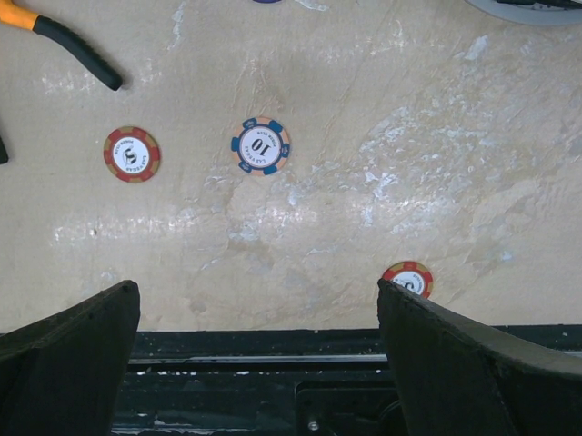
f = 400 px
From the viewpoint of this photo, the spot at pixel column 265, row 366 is 13 inches away.
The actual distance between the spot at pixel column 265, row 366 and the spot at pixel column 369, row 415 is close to 4 inches.
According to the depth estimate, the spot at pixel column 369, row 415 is 14 inches from the camera.
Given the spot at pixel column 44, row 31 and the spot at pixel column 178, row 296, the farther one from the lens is the spot at pixel column 178, row 296.
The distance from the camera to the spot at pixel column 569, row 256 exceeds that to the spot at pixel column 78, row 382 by 8 inches.
